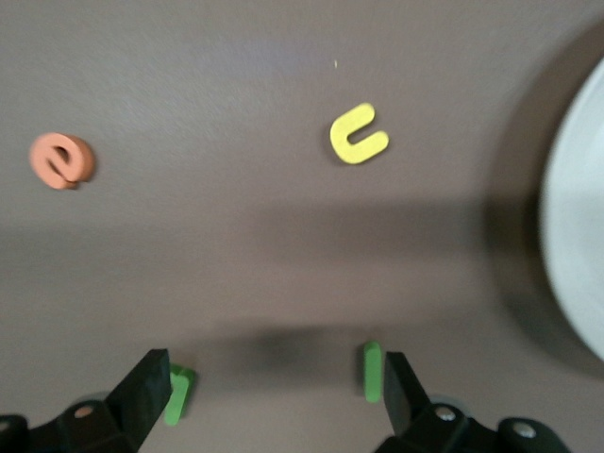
<question>depth of the point at (171, 349)
Answer in cm. Just the number.</question>
<answer>20.3</answer>
<question>what is distance of the point at (73, 178) to the camera
Answer in cm. Just the number.</question>
<answer>17.9</answer>
<question>What's the distance from my viewpoint to the point at (400, 233)? Answer in cm. Just the number.</question>
<answer>18.8</answer>
<question>Under 8.4 cm from the camera, the point at (81, 311)? Reply YES or NO.</question>
<answer>NO.</answer>
<question>Depth estimate for the point at (51, 187), please. Answer in cm. Just the number.</question>
<answer>18.9</answer>
